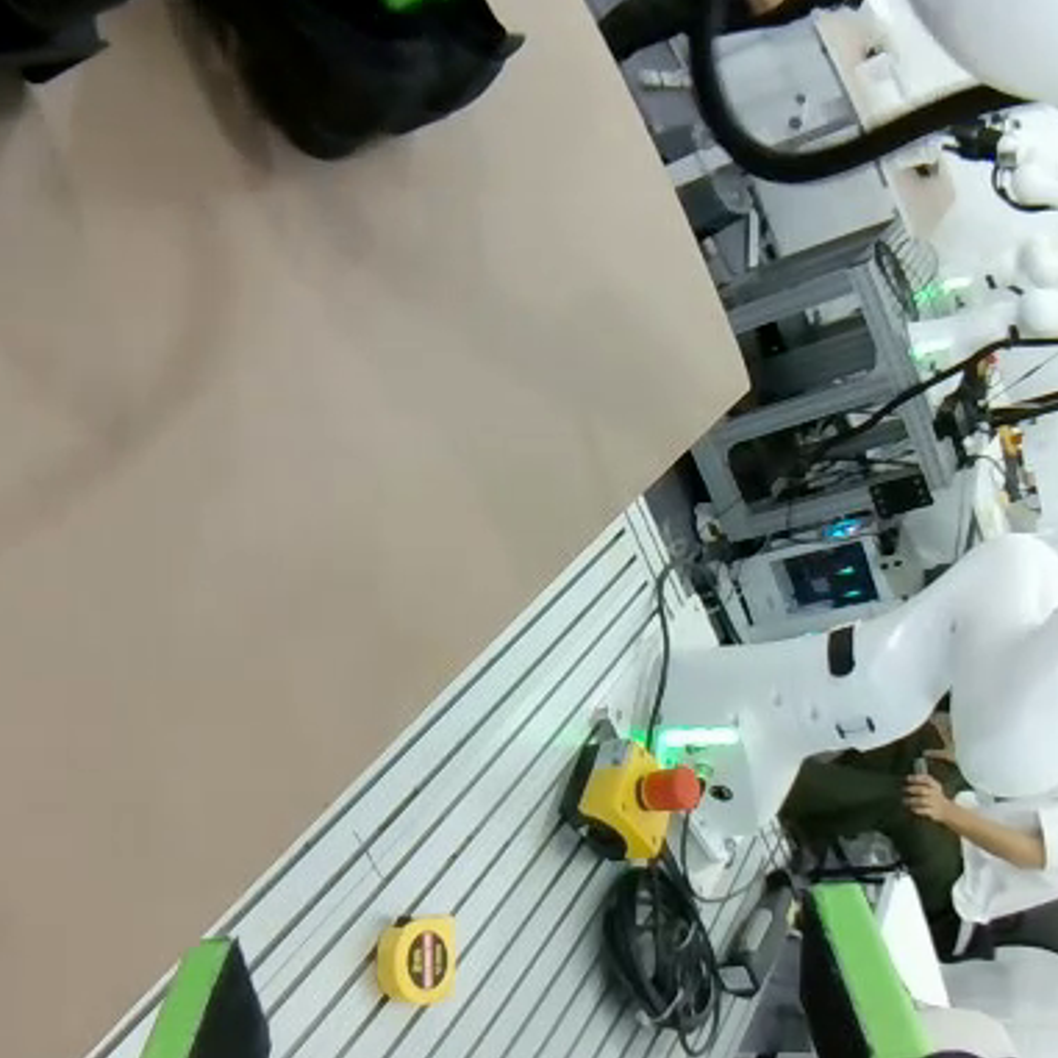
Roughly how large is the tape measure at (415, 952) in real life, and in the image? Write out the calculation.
Actual size: about 5.7 cm
Endpoints: (415, 920), (415, 1003)
Apparent size = 1003 - 920 = 83 px
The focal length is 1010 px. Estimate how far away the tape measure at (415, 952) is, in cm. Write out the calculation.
Depth = focal length * actual size / apparent size = 1010 * 5.7 / 83 = 69.4 cm
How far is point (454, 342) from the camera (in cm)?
60.7
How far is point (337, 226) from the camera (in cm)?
53.6
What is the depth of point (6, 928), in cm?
33.5
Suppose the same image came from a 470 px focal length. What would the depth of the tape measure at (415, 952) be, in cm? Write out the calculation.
Depth = focal length * actual size / apparent size = 470 * 5.7 / 83 = 32.3 cm
